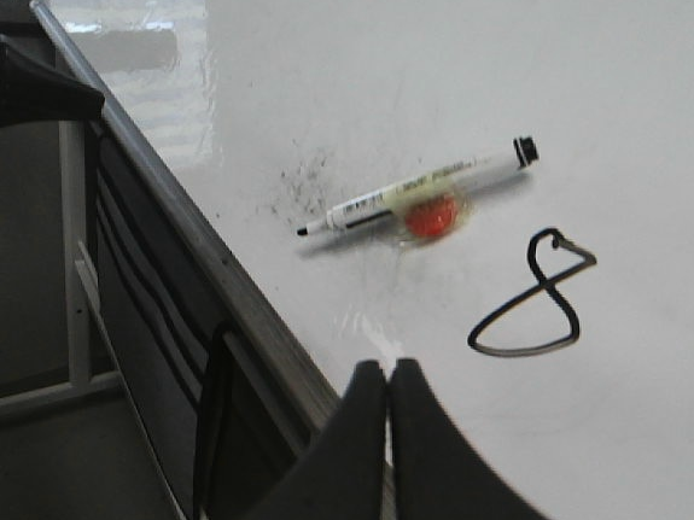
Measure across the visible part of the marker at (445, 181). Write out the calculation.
Actual size: about 13.7 cm
Edge pixels: (300, 235), (535, 149)
Size in the image = sqrt((535 - 300)^2 + (235 - 149)^2) = 250 px
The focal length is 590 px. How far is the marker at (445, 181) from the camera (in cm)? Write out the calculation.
Depth = focal length * actual size / size in the image = 590 * 13.7 / 250 = 32.3 cm
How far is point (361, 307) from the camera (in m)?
0.31
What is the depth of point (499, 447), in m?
0.25
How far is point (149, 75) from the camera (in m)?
0.55
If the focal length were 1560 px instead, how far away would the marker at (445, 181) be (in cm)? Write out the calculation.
Depth = focal length * actual size / size in the image = 1560 * 13.7 / 250 = 85.5 cm
